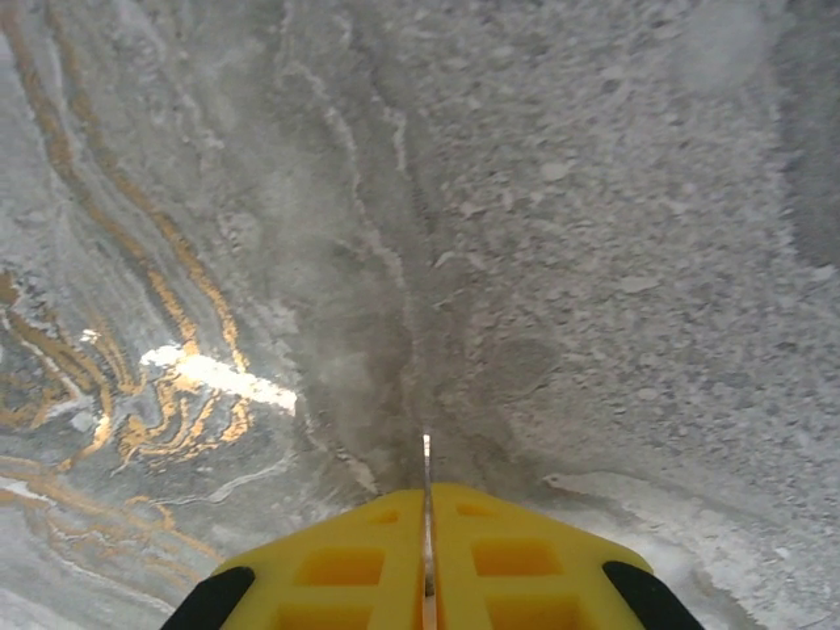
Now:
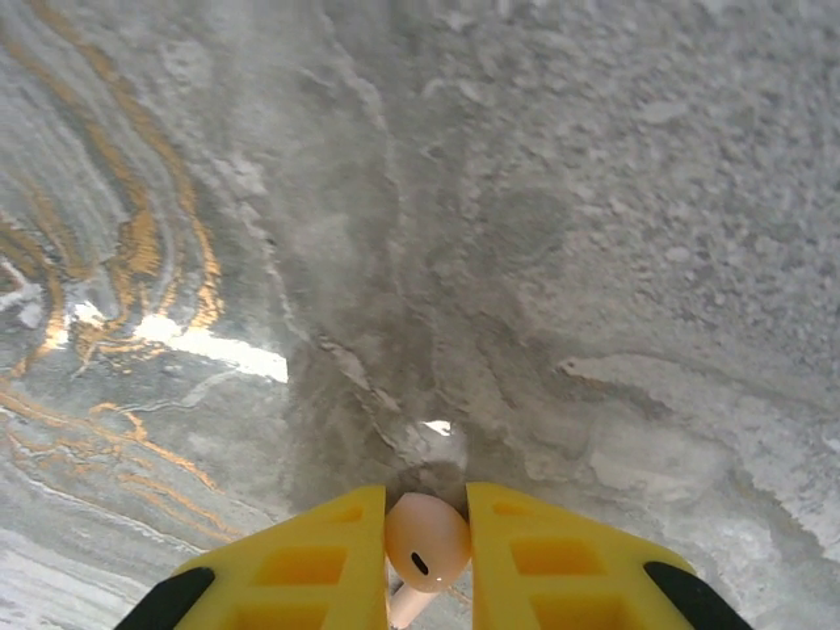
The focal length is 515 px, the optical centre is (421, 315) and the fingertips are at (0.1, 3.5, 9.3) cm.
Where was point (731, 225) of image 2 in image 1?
[693, 372]
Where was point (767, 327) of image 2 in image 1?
[723, 454]
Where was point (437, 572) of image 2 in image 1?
out of view
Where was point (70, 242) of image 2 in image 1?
[123, 363]
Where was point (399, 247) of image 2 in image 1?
[410, 380]
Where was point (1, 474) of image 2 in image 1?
[36, 554]
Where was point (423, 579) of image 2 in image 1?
out of view
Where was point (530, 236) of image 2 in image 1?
[523, 375]
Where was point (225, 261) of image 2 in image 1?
[258, 385]
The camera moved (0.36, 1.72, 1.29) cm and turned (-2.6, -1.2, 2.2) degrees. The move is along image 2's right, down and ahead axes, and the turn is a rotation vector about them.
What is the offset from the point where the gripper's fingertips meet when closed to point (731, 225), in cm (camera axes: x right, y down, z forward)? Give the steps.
Match in image 1: (693, 372)
Lens distortion: small
Corrected for the turn = (693, 372) rotated by (2.6, 1.2, -2.2) degrees = (708, 338)
Shift in y = 338 - 225 = 113 px
Pixels from centre = 338 - 315 = 23 px
Depth = (focal length * move down - pixels from centre * move ahead) / shift = (515 * 1.72 - 23 * 1.29) / 113 = (885.8 - 29.67) / 113 = 856.13 / 113 = 7.6 cm
Right of the camera = (x - centre x) * depth / focal length = (731 - 421) * 7.6 / 515 = 4.6 cm
Down from the camera = (y - centre y) * depth / focal length = (225 - 315) * 7.6 / 515 = -1.3 cm
Offset = (right, down, depth) - fingertips = (4.6, -1.3, 7.6) - (0.1, 3.5, 9.3) = (4.5, -4.8, -1.7) cm
Between the fingers? no
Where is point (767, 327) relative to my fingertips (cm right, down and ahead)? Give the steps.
Match in image 1: (723, 454)
Lens distortion: small
Corrected for the turn = (723, 454) rotated by (2.6, 1.2, -2.2) degrees = (739, 419)
Shift in y = 419 - 327 = 92 px
Pixels from centre = 419 - 315 = 104 px
Depth = (focal length * move down - pixels from centre * move ahead) / shift = (515 * 1.72 - 104 * 1.29) / 92 = (885.8 - 134.16) / 92 = 751.64 / 92 = 8.2 cm
Right of the camera = (x - centre x) * depth / focal length = (767 - 421) * 8.2 / 515 = 5.5 cm
Down from the camera = (y - centre y) * depth / focal length = (327 - 315) * 8.2 / 515 = 0.2 cm
Offset = (right, down, depth) - fingertips = (5.5, 0.2, 8.2) - (0.1, 3.5, 9.3) = (5.4, -3.3, -1.1) cm
Between the fingers? no
